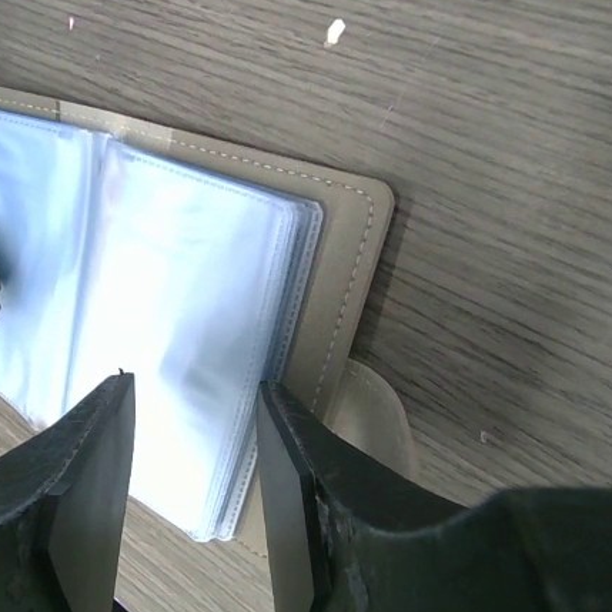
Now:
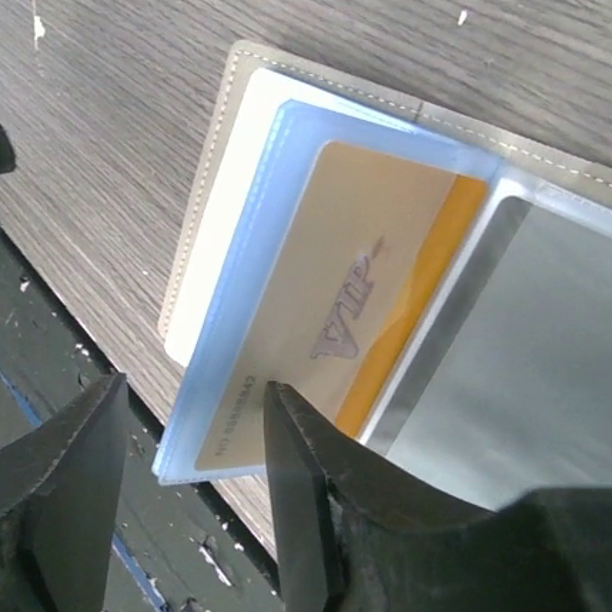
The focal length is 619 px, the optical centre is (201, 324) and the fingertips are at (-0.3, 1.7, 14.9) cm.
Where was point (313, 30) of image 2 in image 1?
out of view
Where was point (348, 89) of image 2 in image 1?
[5, 101]
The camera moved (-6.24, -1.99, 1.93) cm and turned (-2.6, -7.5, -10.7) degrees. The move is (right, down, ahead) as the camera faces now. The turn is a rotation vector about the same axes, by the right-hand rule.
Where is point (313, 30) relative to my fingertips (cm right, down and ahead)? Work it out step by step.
Match in image 1: out of view, so can't triangulate
Estimated depth ≈ 18.2 cm
Right of the camera = (x - centre x) · depth / focal length = (313 - 201) · 18.2 / 619 = 3.3 cm
Down from the camera = (y - centre y) · depth / focal length = (30 - 324) · 18.2 / 619 = -8.6 cm
From the fingertips = (right, down, depth) - fingertips = (3.3, -8.6, 18.2) - (-0.3, 1.7, 14.9) = (3.6, -10.3, 3.3) cm
Between the fingers? no
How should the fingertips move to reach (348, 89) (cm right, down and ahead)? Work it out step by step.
Match in image 1: (5, 101)
Lens distortion: small
Without the rotation = (5, 101) rotated by (2.6, 7.5, 10.7) degrees = (134, 51)
Parallax in x = 134 - 348 = -214 px
Pixels from centre = 134 - 201 = -67 px
Depth = (focal length · move right - pixels from centre · move ahead) / parallax = (619 · (-6.24) - (-67) · 1.93) / (-214) = (-3862.56 - (-129.31)) / (-214) = -3733.25 / (-214) = 17.4 cm
Right of the camera = (x - centre x) · depth / focal length = (348 - 201) · 17.4 / 619 = 4.1 cm
Down from the camera = (y - centre y) · depth / focal length = (89 - 324) · 17.4 / 619 = -6.6 cm
From the fingertips = (right, down, depth) - fingertips = (4.1, -6.6, 17.4) - (-0.3, 1.7, 14.9) = (4.4, -8.3, 2.5) cm
Between the fingers? no
